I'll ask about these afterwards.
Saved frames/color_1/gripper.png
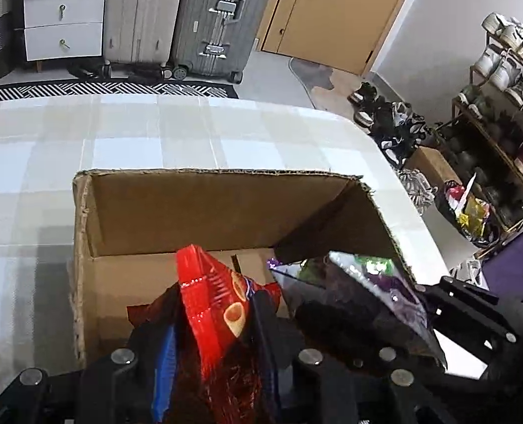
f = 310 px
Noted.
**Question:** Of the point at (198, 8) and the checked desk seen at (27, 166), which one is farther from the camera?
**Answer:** point at (198, 8)

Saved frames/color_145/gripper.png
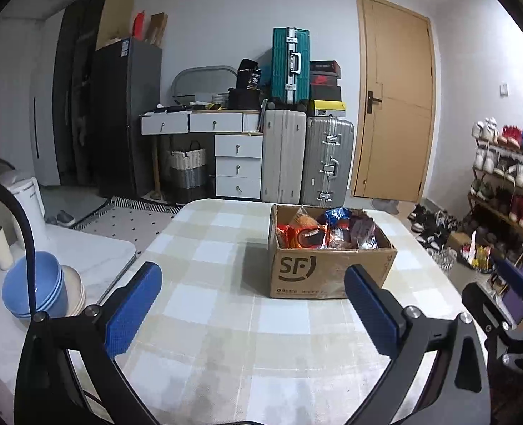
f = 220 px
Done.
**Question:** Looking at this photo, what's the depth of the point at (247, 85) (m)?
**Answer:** 1.64

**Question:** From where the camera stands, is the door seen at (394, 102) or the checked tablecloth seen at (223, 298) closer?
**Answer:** checked tablecloth

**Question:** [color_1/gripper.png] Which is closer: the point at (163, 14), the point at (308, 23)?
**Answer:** point at (163, 14)

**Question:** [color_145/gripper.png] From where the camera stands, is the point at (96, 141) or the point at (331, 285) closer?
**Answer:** point at (331, 285)

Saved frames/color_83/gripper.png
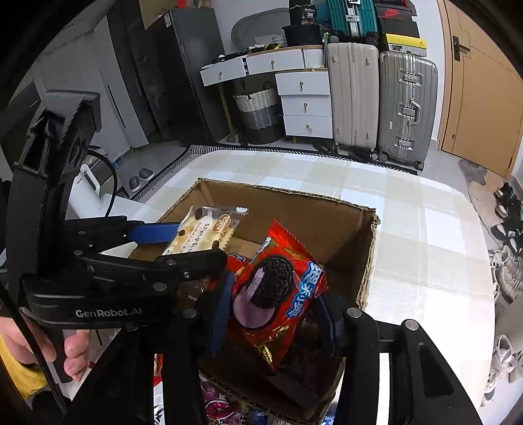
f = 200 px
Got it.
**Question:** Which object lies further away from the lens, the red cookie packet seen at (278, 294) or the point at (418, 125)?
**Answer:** point at (418, 125)

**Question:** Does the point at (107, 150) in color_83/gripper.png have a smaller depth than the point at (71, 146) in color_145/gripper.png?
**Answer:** No.

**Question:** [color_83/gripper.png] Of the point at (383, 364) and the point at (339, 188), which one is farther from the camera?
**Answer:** point at (339, 188)

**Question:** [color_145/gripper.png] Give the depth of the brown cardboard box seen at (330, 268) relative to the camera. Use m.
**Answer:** 0.36

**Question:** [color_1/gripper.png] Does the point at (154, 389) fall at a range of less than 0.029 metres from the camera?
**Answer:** No.

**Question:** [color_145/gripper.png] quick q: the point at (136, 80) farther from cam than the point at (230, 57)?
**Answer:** No.

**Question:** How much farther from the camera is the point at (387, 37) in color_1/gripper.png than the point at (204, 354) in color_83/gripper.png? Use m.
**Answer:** 2.32

